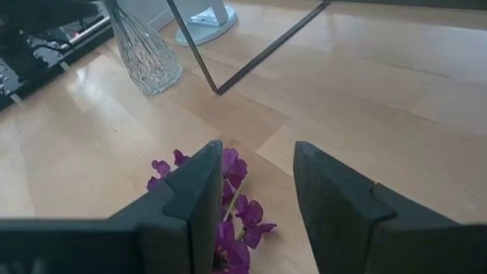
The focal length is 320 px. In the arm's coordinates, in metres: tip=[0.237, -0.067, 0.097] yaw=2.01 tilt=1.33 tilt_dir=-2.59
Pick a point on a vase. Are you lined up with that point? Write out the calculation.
Vase: pixel (154, 67)
Where the gripper would land if lowered straight down: below the image
Gap right in the image ≈ -0.146 m
Gap up in the image ≈ 0.285 m
Image right, in the arm's axes = (cos(yaw), sin(yaw)) = (cos(2.01), sin(2.01)) = (-0.425, 0.905)
Image up, in the arm's axes = (-sin(yaw), cos(yaw)) = (-0.905, -0.425)
Move = gap right × image right + gap up × image up = -0.146 × (-0.425, 0.905) + 0.285 × (-0.905, -0.425) = (-0.196, -0.253) m
New position = tip + move = (0.237, -0.067) + (-0.196, -0.253) = (0.041, -0.320) m
Length of the move = √((-0.196)² + (-0.253)²) = 0.320 m
Lined up (within 0.02 m)? 0.320 ≥ 0.02, so no
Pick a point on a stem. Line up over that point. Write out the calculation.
Stem: pixel (245, 177)
Where the gripper would land if lowered straight down: below the image
Gap right in the image ≈ -0.043 m
Gap up in the image ≈ 0.095 m
Image right, in the arm's axes = (cos(yaw), sin(yaw)) = (cos(2.01), sin(2.01)) = (-0.425, 0.905)
Image up, in the arm's axes = (-sin(yaw), cos(yaw)) = (-0.905, -0.425)
Move = gap right × image right + gap up × image up = -0.043 × (-0.425, 0.905) + 0.095 × (-0.905, -0.425) = (-0.068, -0.079) m
New position = tip + move = (0.237, -0.067) + (-0.068, -0.079) = (0.169, -0.146) m
Length of the move = √((-0.068)² + (-0.079)²) = 0.104 m
Lined up already (within 0.02 m)? 0.104 ≥ 0.02, so no
